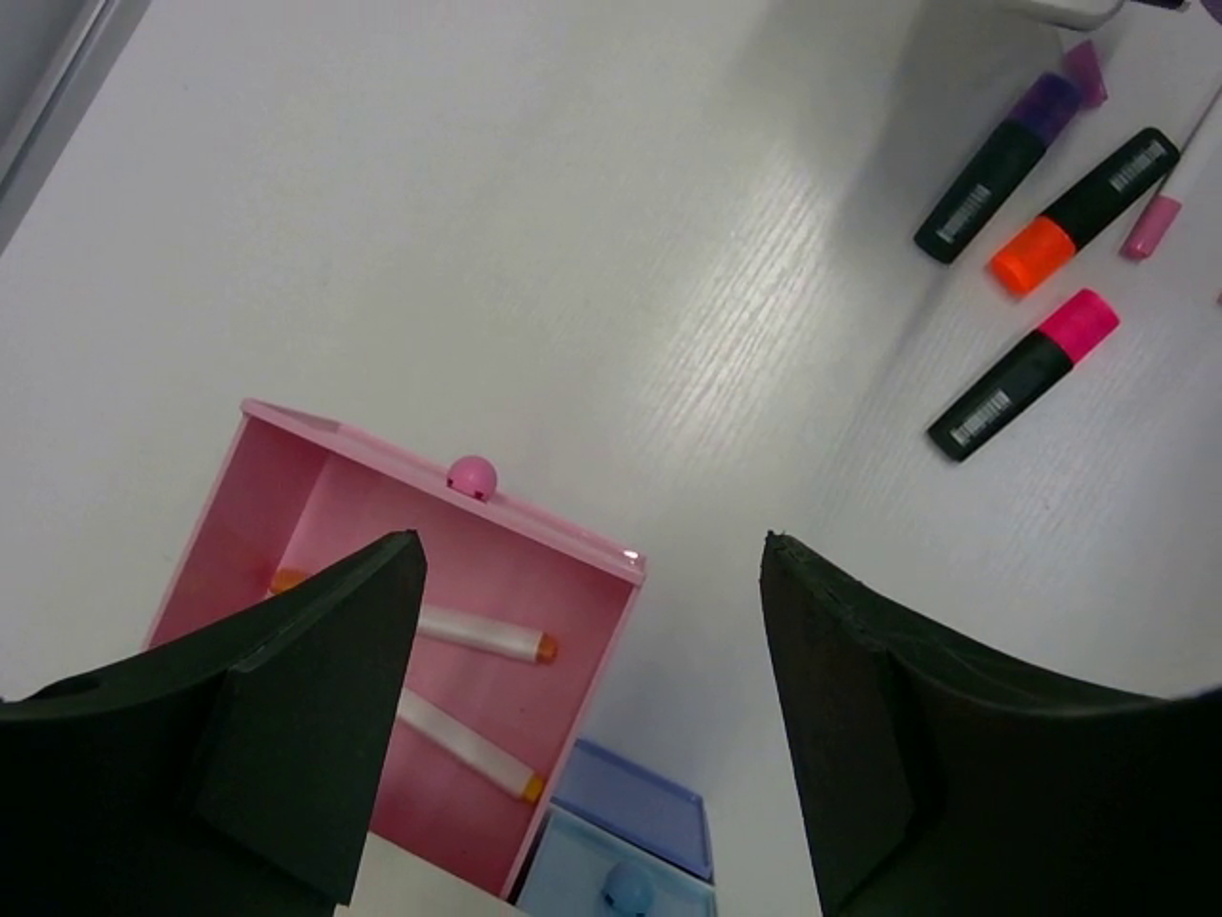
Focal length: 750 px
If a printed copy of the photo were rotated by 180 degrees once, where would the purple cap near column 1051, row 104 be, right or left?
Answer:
left
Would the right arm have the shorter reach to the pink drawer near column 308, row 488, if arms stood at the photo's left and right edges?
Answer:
no
